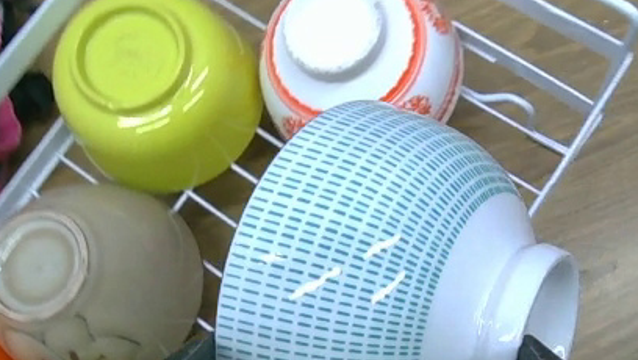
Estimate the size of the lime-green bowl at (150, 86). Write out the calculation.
Actual size ≈ 9.9 cm
Opposite edges: (89, 154), (224, 19)
Size in pixels = √((224 − 89)² + (154 − 19)²) = 191 px
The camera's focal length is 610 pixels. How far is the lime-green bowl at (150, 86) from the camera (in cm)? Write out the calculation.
Distance from the camera = focal length × actual size ÷ size in pixels = 610 × 9.9 ÷ 191 = 31.6 cm
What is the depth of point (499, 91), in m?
0.39
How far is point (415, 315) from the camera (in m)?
0.13
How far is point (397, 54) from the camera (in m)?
0.29
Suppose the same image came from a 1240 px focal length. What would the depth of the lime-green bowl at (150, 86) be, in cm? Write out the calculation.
Distance from the camera = focal length × actual size ÷ size in pixels = 1240 × 9.9 ÷ 191 = 64.3 cm
